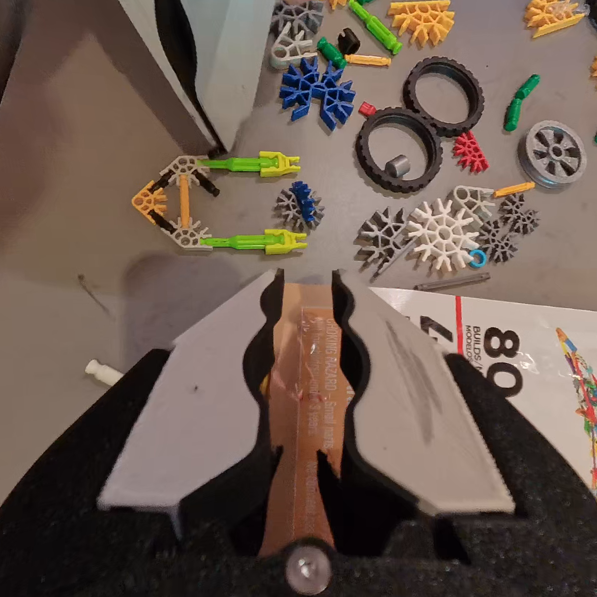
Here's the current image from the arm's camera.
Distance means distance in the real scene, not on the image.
Based on this photo, what's the distance between the spot at [527, 125] and the spot at [157, 239]?
Roughly 0.212 m.
Could you estimate how far the spot at [56, 37] is from the camera?
Roughly 0.193 m.
depth from camera for the spot at [527, 125]
Roughly 0.227 m.
